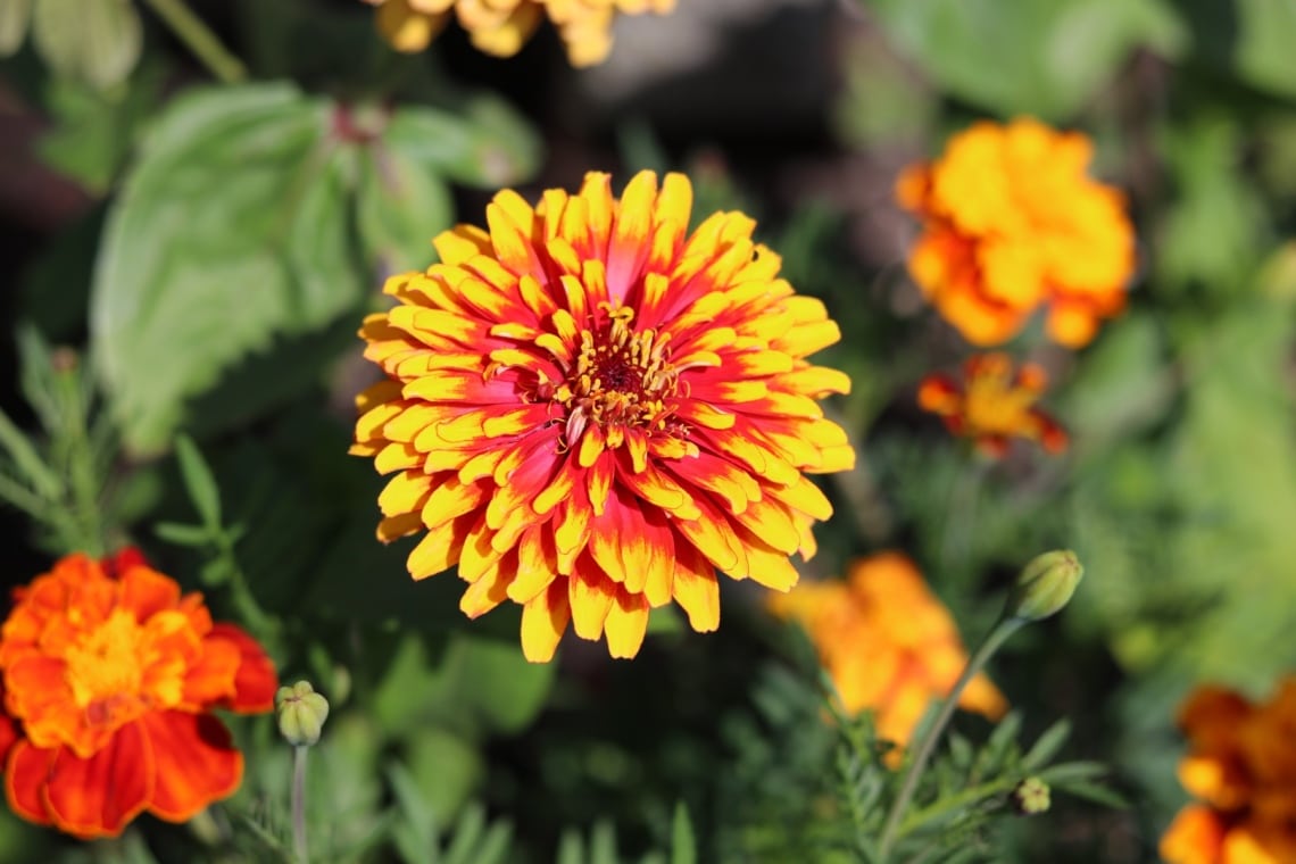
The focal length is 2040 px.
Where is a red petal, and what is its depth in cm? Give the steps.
Pixel: (100, 786)
Edges: (54, 821), (148, 748)
Size in the image = sqrt((148 - 54)**2 + (821 - 748)**2) = 119 px
Real size ~ 1.6 cm
Distance = focal length * real size / size in the image = 2040 * 1.6 / 119 = 27.4 cm
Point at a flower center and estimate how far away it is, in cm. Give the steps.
Pixel: (619, 379)
Edges: (572, 445), (650, 331)
Size in the image = sqrt((650 - 572)**2 + (445 - 331)**2) = 138 px
Real size ~ 1.9 cm
Distance = focal length * real size / size in the image = 2040 * 1.9 / 138 = 28.1 cm
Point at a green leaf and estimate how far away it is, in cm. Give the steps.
Pixel: (218, 250)
Edges: (122, 434), (301, 94)
Size in the image = sqrt((301 - 122)**2 + (434 - 94)**2) = 384 px
Real size ~ 7.2 cm
Distance = focal length * real size / size in the image = 2040 * 7.2 / 384 = 38.2 cm
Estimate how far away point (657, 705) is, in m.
0.447
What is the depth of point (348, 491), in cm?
36.3
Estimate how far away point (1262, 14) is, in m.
0.471
